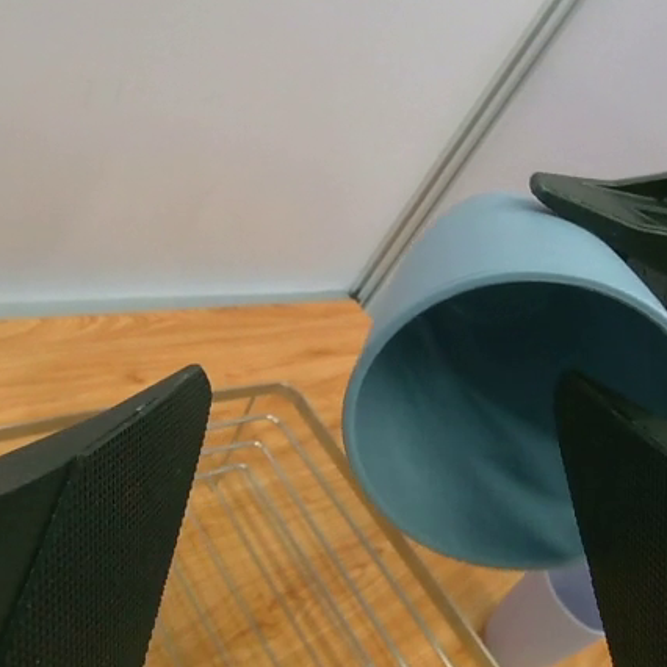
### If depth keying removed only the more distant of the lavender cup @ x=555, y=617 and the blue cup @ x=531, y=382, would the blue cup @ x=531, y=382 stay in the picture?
Yes.

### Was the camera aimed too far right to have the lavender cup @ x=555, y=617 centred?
No.

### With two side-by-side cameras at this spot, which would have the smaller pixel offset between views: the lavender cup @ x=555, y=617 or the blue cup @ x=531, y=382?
The lavender cup.

